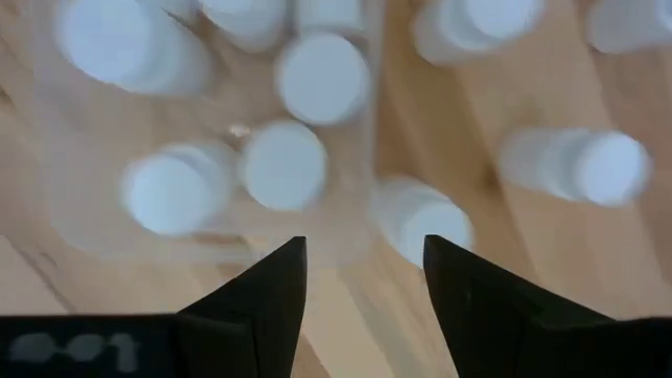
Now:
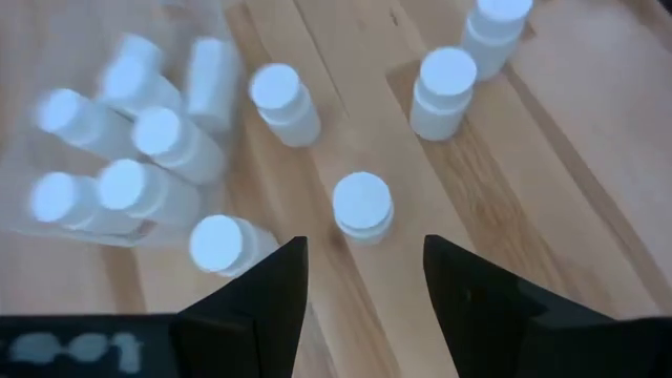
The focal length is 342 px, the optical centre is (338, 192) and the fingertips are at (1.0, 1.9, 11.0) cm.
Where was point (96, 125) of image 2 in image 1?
[173, 55]
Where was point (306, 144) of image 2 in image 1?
[450, 61]
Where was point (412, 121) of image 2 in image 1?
[588, 26]
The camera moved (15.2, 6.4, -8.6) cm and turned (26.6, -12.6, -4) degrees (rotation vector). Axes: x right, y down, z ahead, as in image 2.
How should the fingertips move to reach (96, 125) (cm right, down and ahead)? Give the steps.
Same point in image 1: (173, 55)
Lens distortion: small
Without the rotation = (173, 55) rotated by (-26.6, 12.6, 4) degrees = (270, 217)
Disparity in x = 270 - 96 = 174 px
Pixels from centre = 270 - 338 = -68 px
Depth = (focal length * move right - pixels from centre * move ahead) / disparity = (342 * 15.2 - (-68) * (-8.6)) / 174 = (5198.4 - 584.8) / 174 = 4613.6 / 174 = 26.5 cm
Right of the camera ≈ -19.1 cm
Down from the camera ≈ -5.3 cm
Offset = (right, down, depth) - fingertips = (-19.1, -5.3, 26.5) - (1.0, 1.9, 11.0) = (-20.1, -7.2, 15.5) cm
Between the fingers? no
